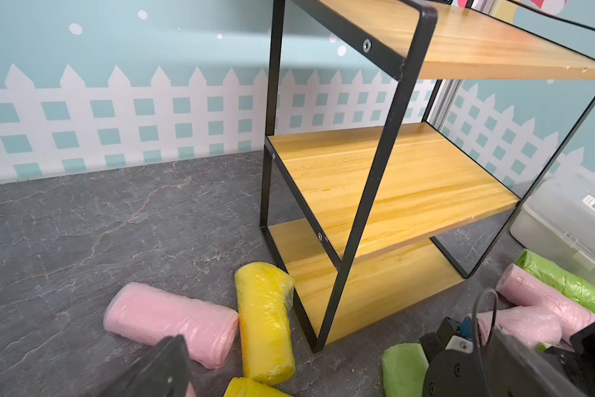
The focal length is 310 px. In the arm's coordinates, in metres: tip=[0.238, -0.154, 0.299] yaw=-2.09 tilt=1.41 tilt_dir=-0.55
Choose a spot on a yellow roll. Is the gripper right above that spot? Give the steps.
Yellow roll: at (265, 284)
Spot straight below the gripper: below the picture
Gap right in the picture ≈ -0.040 m
Gap up in the picture ≈ 0.195 m
Picture right, in the arm's axes = (cos(yaw), sin(yaw)) = (cos(-2.09), sin(-2.09)) = (-0.496, -0.868)
Picture up, in the arm's axes = (-sin(yaw), cos(yaw)) = (0.868, -0.496)
Move = gap right × picture right + gap up × picture up = -0.040 × (-0.496, -0.868) + 0.195 × (0.868, -0.496) = (0.189, -0.062) m
New position = tip + move = (0.238, -0.154) + (0.189, -0.062) = (0.427, -0.216) m
Length of the move = √(0.189² + (-0.062)²) = 0.199 m
Lined up (within 0.02 m)? 0.199 ≥ 0.02, so no
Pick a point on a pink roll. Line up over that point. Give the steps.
Pink roll: at (149, 313)
Spot straight below the gripper: below the picture
Gap right in the picture ≈ -0.159 m
Gap up in the picture ≈ 0.147 m
Picture right, in the arm's axes = (cos(yaw), sin(yaw)) = (cos(-2.09), sin(-2.09)) = (-0.496, -0.868)
Picture up, in the arm's axes = (-sin(yaw), cos(yaw)) = (0.868, -0.496)
Move = gap right × picture right + gap up × picture up = -0.159 × (-0.496, -0.868) + 0.147 × (0.868, -0.496) = (0.206, 0.065) m
New position = tip + move = (0.238, -0.154) + (0.206, 0.065) = (0.444, -0.089) m
Length of the move = √(0.206² + 0.065²) = 0.216 m
Lined up before the move (within 0.02 m)? 0.216 ≥ 0.02, so no
